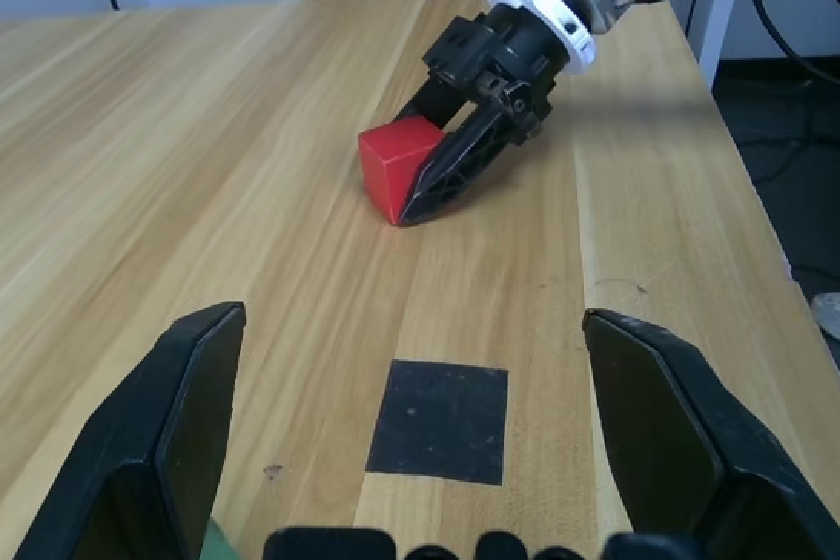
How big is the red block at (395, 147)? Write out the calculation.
Actual size: about 5.2 cm
Edges: (369, 197), (412, 117)
Size in the image = sqrt((412 - 369)^2 + (197 - 117)^2) = 91 px
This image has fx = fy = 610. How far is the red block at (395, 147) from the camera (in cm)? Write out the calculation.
Depth = focal length * actual size / size in the image = 610 * 5.2 / 91 = 34.9 cm
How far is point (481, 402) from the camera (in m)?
0.251
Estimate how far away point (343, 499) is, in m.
0.225
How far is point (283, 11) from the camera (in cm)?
68.7
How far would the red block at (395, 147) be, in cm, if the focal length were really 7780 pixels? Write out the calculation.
Depth = focal length * actual size / size in the image = 7780 * 5.2 / 91 = 444.6 cm
